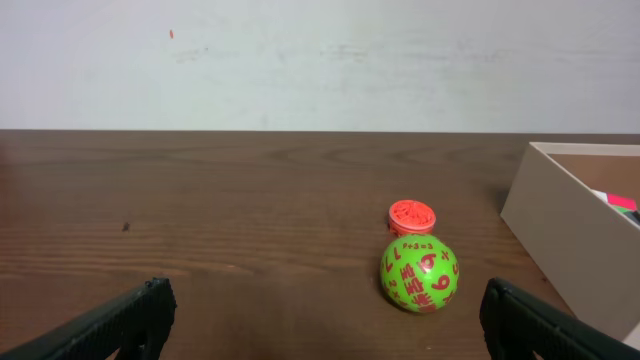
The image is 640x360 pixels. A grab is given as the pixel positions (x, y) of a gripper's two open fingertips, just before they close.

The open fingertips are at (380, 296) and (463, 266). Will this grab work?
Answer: Yes

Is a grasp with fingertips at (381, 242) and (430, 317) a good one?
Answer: Yes

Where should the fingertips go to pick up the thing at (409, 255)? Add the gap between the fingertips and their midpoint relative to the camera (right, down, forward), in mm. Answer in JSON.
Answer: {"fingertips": [[372, 272], [466, 277]], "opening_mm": 80, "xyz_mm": [83, 81, 277]}

